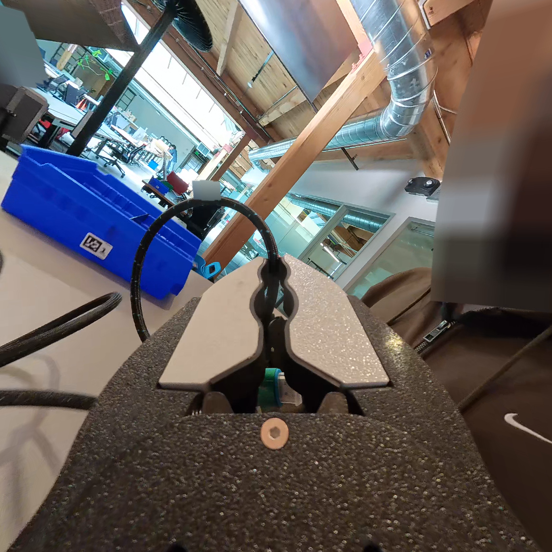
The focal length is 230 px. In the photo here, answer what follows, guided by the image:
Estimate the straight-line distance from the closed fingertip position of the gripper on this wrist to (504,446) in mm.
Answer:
235

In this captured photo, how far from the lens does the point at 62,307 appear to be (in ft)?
0.945

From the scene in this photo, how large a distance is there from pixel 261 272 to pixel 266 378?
4.11 inches

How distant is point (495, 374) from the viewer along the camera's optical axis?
0.701 ft

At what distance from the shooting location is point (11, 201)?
348mm

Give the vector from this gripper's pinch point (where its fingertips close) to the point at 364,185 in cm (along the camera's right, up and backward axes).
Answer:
(123.3, 124.6, -308.4)

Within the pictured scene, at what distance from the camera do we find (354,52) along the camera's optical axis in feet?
6.246

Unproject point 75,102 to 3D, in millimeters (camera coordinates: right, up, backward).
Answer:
(-3696, 3203, -4268)

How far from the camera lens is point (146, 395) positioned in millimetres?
60

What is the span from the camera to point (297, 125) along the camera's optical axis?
15.195 ft

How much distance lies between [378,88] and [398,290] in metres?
2.464

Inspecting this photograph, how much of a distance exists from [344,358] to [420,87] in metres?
2.051

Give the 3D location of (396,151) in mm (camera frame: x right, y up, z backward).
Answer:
(1548, 1604, -2973)

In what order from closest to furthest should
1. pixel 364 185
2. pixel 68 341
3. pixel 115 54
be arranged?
1. pixel 68 341
2. pixel 364 185
3. pixel 115 54

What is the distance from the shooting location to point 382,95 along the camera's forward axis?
2043 millimetres

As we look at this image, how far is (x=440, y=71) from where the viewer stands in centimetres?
182.3

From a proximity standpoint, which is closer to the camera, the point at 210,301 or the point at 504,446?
the point at 210,301

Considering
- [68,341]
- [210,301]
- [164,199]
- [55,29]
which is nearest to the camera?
[210,301]

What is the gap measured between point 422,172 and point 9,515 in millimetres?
3212

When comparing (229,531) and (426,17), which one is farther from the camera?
(426,17)

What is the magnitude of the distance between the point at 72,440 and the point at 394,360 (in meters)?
0.264

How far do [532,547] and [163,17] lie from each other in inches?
70.23

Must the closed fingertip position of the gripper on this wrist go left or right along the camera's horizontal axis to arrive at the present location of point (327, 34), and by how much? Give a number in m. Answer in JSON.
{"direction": "right", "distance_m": 0.382}

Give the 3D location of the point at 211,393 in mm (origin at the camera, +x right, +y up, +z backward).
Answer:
(-17, -31, -61)

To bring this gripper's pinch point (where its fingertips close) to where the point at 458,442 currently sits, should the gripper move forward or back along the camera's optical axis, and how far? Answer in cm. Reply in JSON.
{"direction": "back", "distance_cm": 9.2}

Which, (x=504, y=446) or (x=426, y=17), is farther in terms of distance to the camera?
(x=426, y=17)

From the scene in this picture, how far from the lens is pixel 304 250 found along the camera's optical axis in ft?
11.379
